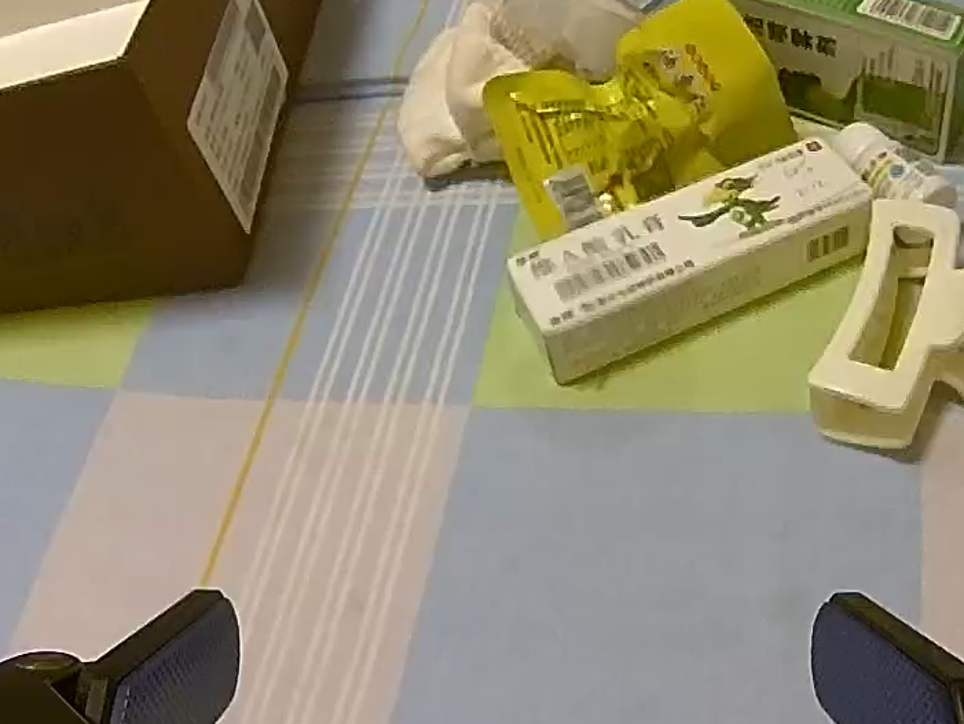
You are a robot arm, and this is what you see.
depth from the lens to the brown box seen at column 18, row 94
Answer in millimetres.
Its depth is about 326 millimetres.
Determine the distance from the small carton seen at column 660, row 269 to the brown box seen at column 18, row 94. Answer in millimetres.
That's roughly 234 millimetres.
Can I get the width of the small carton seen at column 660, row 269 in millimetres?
46 millimetres wide.
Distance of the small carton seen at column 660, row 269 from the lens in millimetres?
339 millimetres.
